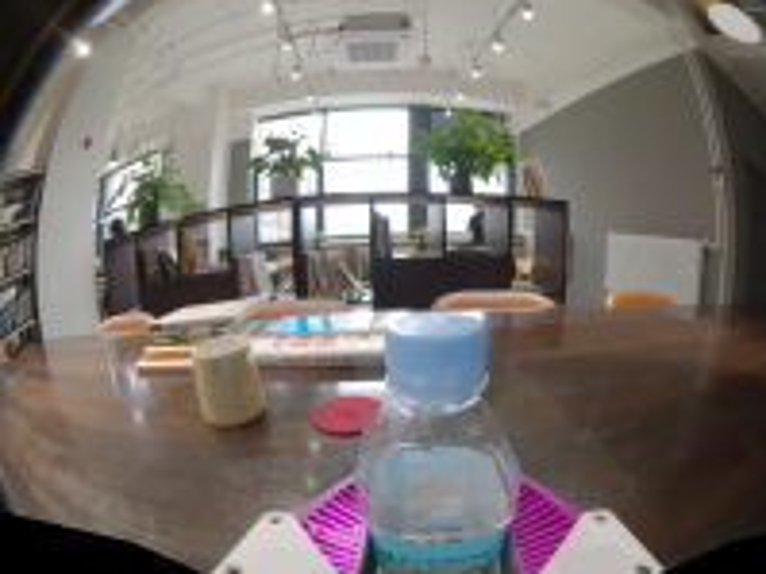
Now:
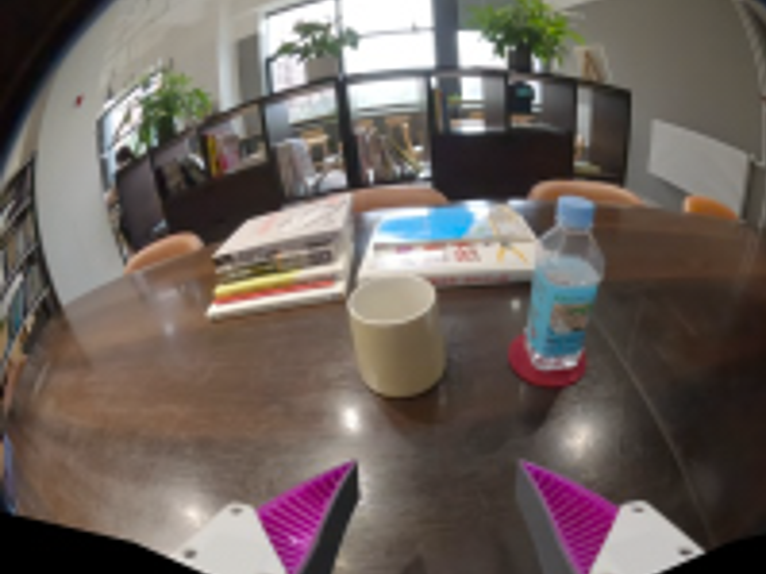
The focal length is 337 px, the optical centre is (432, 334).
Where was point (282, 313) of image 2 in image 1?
[183, 374]
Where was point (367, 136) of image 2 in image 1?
[317, 258]
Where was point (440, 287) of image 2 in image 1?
[294, 365]
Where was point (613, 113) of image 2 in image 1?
[551, 228]
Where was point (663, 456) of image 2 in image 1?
hidden
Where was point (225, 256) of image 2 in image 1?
[157, 325]
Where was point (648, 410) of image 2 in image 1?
hidden
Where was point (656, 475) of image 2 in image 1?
hidden
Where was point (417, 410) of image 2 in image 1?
[227, 435]
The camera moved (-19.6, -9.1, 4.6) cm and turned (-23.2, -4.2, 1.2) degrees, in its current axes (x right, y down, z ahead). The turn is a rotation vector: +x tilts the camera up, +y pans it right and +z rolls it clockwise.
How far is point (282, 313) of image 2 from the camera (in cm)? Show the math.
Match in image 1: (183, 374)
Lens distortion: too large to triangulate
Depth ≈ 45.6 cm
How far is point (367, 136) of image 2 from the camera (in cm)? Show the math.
Match in image 1: (317, 258)
Lens distortion: too large to triangulate
Depth ≈ 136.0 cm
